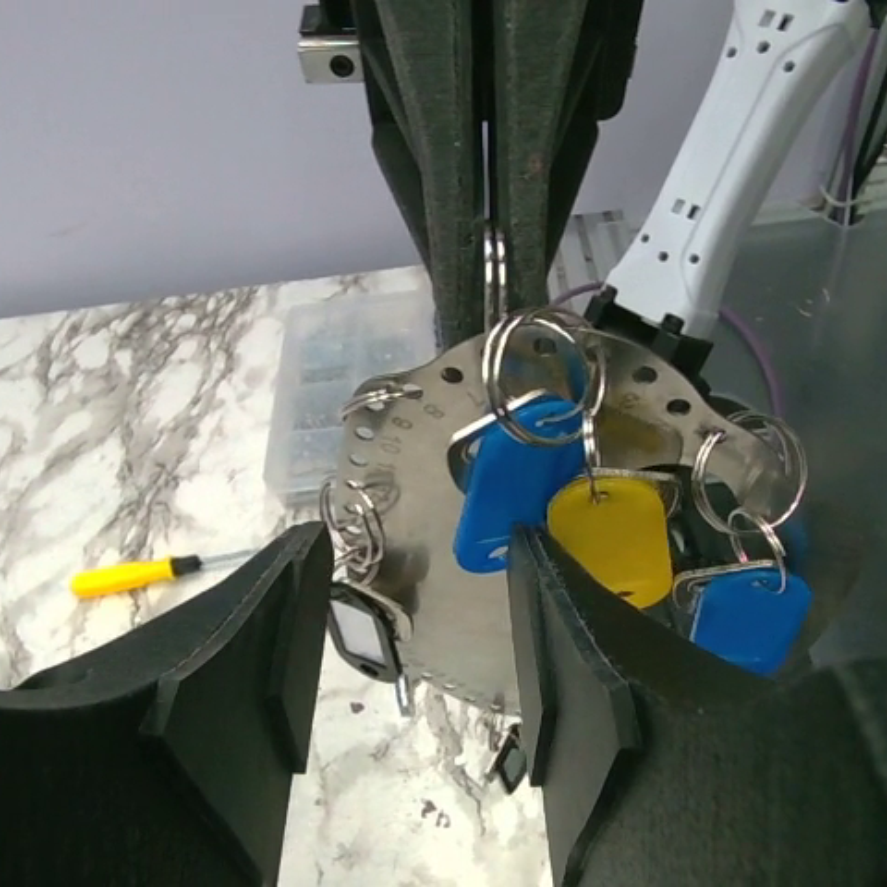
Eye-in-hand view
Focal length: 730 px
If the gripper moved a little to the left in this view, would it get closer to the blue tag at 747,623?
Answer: No.
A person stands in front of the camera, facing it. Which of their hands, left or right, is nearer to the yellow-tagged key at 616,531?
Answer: Left.
